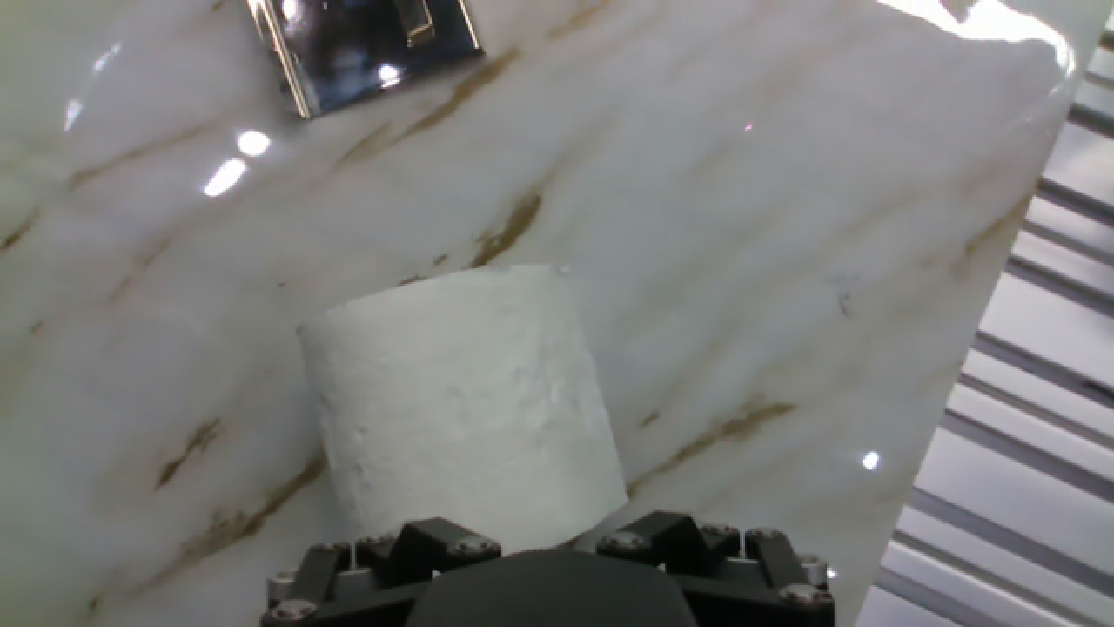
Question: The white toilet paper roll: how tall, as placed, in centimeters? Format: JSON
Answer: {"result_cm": 10.1}

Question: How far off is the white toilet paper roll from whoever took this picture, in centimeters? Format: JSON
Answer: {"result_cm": 28.3}

